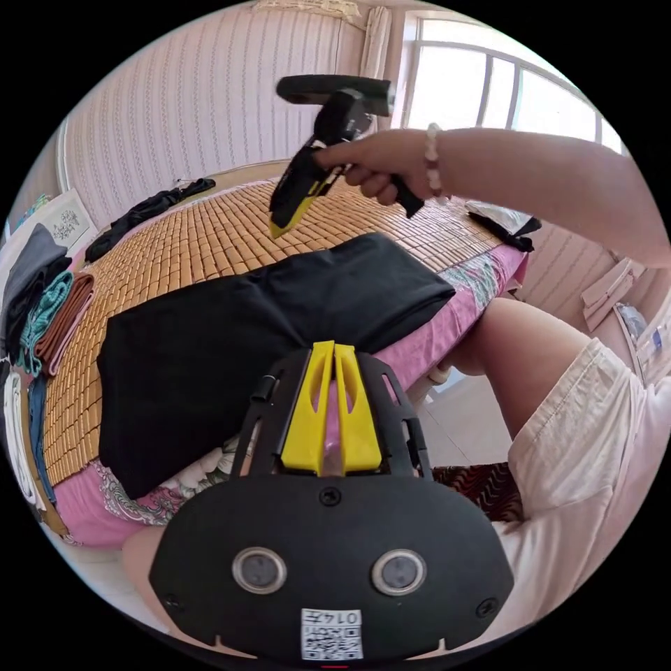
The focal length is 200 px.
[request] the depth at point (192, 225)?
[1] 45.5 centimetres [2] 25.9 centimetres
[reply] [1] 45.5 centimetres
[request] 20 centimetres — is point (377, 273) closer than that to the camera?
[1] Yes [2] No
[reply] [2] No
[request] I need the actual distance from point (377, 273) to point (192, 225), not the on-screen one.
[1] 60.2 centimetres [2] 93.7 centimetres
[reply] [1] 60.2 centimetres
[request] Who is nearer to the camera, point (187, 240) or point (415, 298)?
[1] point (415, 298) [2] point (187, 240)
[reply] [1] point (415, 298)
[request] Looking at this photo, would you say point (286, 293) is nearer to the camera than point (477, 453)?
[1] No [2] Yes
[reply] [2] Yes
